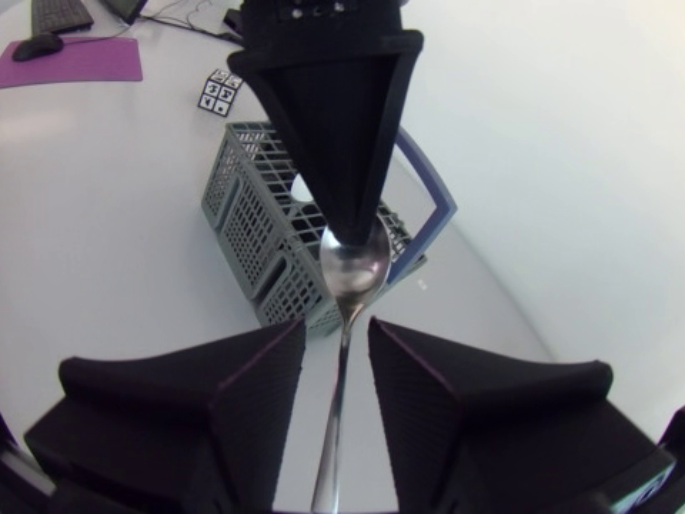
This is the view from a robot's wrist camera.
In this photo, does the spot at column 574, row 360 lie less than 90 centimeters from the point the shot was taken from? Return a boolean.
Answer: True
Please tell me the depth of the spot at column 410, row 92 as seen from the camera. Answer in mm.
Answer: 735
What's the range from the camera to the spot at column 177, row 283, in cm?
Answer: 30.1
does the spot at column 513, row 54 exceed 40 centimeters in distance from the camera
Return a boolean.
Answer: True
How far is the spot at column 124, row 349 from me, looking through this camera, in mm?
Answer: 232
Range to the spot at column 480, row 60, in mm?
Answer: 599
